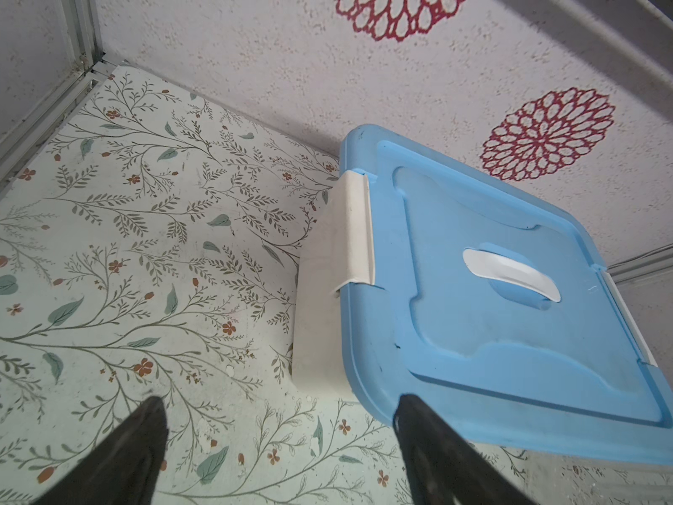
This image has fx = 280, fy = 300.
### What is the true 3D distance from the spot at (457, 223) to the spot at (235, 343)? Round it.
25 centimetres

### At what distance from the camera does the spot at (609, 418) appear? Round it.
26 centimetres

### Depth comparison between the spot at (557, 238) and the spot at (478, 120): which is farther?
the spot at (478, 120)

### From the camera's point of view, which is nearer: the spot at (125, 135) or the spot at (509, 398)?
the spot at (509, 398)

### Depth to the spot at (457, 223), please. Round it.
28 centimetres

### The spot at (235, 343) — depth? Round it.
30 centimetres

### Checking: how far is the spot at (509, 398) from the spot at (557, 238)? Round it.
22 centimetres

